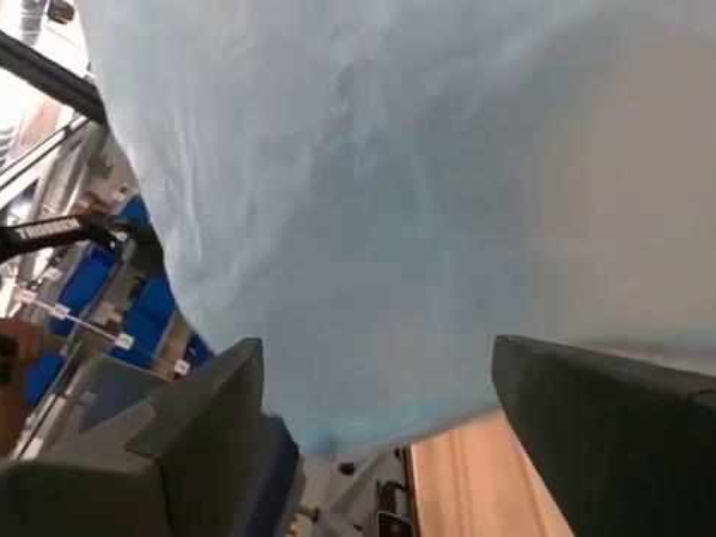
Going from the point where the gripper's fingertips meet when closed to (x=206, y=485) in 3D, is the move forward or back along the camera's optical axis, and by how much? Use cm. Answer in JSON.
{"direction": "back", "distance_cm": 3.5}

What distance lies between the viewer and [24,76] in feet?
1.997

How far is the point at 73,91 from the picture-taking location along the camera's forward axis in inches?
24.49

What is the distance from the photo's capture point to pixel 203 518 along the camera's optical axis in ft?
0.243

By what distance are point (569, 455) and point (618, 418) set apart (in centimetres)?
1.2

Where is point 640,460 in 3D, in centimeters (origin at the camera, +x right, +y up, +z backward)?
(3.6, -2.5, -6.3)

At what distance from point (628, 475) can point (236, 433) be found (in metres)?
0.062

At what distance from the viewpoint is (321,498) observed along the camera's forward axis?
1.790 meters

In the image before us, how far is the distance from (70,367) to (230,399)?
3.819 m

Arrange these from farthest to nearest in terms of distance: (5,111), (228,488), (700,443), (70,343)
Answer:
(5,111), (70,343), (228,488), (700,443)

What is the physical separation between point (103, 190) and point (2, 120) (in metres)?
0.999

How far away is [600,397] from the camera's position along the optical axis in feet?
0.238

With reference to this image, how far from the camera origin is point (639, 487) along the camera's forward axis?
0.062m

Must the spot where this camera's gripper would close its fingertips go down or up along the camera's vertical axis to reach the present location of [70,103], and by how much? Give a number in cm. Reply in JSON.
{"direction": "up", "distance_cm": 24.3}

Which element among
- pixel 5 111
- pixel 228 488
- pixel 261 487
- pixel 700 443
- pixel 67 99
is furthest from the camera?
pixel 5 111

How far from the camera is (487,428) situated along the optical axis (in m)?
0.467

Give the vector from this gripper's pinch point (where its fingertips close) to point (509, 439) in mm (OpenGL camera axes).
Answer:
(131, -134, -329)

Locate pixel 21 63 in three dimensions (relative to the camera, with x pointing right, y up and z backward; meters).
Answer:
(-0.439, 0.268, -0.599)

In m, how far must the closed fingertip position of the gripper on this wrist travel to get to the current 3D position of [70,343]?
3.848

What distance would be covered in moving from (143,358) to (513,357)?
400.1 centimetres

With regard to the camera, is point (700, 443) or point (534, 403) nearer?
point (700, 443)

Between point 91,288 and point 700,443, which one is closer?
point 700,443

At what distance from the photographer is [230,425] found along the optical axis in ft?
0.276

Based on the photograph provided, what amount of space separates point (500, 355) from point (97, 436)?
0.257ft

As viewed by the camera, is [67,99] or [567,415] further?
[67,99]

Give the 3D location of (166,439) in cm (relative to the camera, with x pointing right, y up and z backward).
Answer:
(-2.6, -2.3, -6.4)

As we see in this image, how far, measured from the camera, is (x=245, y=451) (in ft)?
0.298
